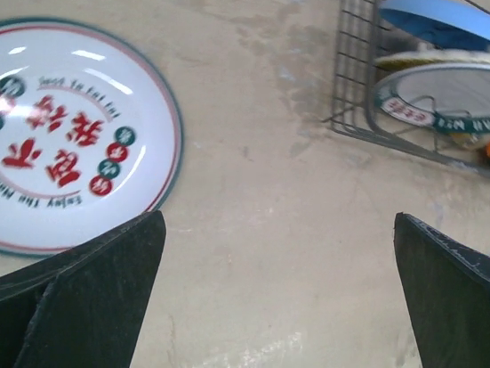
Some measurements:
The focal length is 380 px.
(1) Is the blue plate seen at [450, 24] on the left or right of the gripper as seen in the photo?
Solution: right
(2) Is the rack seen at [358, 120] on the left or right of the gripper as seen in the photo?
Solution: right
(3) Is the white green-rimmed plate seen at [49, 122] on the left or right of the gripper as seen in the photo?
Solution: left
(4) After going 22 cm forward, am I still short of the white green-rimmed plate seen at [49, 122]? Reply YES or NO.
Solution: NO
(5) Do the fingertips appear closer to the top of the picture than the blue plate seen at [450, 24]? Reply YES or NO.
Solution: NO
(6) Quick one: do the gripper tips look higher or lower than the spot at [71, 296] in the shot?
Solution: higher
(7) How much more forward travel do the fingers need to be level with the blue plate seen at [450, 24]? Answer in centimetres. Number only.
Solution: 27.0
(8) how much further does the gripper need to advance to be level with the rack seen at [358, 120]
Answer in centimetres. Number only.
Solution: 28.6
